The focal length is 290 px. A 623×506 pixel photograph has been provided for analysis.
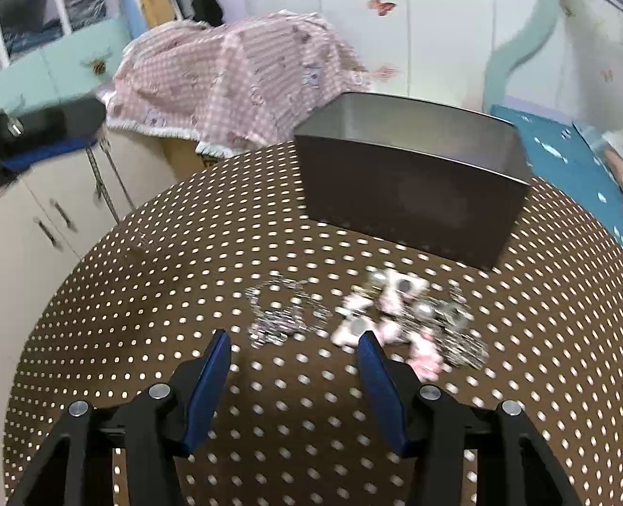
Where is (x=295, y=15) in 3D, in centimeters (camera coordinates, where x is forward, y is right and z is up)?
(83.1, -4.4, 90.8)

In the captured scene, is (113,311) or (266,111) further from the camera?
(266,111)

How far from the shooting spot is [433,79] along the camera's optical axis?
1109 millimetres

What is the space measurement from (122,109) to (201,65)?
30.3 centimetres

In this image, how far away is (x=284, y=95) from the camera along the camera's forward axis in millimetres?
794

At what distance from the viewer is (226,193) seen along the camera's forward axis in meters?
0.250

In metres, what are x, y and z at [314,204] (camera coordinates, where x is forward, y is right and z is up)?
(0.200, 0.002, 0.034)

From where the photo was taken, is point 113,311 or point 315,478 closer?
point 315,478

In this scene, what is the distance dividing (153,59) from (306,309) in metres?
0.917

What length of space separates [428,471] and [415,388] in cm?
3.4

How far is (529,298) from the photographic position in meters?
0.144

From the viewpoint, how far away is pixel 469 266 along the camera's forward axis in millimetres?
167

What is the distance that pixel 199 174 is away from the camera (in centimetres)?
28.5

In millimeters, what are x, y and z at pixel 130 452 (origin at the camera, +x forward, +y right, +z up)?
(45, -40, -45)

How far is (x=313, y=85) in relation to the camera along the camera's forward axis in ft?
3.044

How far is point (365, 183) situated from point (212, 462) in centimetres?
17.1

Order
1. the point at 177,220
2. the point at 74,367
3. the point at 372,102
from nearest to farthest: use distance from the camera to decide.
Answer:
the point at 74,367
the point at 372,102
the point at 177,220

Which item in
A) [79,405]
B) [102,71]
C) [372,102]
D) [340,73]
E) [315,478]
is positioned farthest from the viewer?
[340,73]

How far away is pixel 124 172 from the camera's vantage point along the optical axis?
30.69 inches

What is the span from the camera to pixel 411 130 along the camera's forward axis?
8.42 inches

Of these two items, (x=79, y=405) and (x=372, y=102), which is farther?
(x=372, y=102)

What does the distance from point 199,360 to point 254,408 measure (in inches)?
2.07

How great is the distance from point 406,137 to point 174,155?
95.9 centimetres
